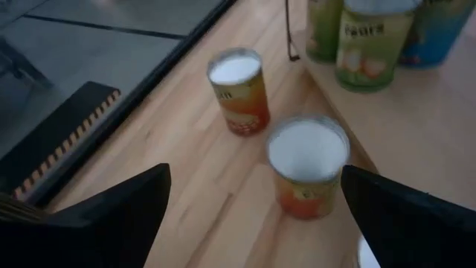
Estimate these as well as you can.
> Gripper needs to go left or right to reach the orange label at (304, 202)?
Right
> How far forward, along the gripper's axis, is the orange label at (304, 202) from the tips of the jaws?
Approx. 8.8 cm
